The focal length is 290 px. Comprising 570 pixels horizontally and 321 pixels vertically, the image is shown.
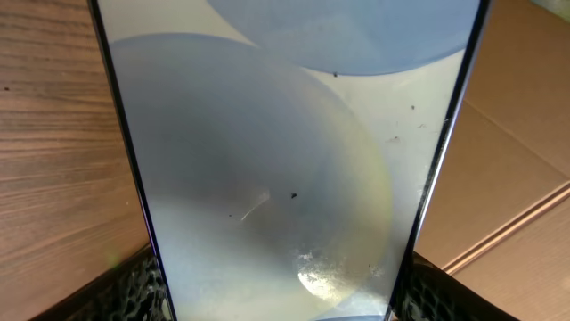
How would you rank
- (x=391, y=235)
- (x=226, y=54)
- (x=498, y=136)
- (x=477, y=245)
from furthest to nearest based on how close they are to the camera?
(x=477, y=245)
(x=498, y=136)
(x=391, y=235)
(x=226, y=54)

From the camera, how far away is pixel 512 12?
587 mm

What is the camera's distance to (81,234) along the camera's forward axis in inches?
11.83

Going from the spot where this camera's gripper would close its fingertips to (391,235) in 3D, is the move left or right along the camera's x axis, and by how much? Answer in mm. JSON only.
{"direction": "right", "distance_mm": 31}

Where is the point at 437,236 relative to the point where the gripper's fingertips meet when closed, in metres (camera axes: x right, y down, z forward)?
(0.385, 0.158, 0.632)

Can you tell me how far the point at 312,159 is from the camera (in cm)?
7.3

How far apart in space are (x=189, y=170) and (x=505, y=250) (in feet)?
2.67

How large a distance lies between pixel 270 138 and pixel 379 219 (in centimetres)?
3.8

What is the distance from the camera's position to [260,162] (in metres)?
0.07

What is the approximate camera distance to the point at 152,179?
7.4 cm

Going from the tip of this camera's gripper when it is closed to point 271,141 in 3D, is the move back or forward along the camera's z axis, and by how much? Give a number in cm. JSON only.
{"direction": "back", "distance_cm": 2.4}

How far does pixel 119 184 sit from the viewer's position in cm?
28.5

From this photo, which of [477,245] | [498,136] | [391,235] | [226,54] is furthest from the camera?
[477,245]

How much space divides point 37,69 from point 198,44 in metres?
0.16

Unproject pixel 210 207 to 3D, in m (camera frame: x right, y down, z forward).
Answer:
(-0.020, 0.013, 0.078)

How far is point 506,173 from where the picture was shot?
634mm

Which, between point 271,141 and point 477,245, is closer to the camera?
point 271,141

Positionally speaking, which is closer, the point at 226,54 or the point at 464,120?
the point at 226,54

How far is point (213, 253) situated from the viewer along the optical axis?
85 mm

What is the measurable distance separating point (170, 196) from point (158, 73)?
1.25 inches

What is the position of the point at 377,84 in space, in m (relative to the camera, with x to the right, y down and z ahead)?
(0.020, -0.017, 0.064)

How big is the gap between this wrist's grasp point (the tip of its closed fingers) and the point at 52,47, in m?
0.17

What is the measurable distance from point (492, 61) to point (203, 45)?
74.6cm

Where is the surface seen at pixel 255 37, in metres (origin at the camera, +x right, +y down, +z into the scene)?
(-0.006, -0.026, 0.060)

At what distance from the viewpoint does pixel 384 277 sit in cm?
8.8

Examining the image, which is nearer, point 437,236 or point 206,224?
point 206,224

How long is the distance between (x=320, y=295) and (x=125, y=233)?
1.129ft
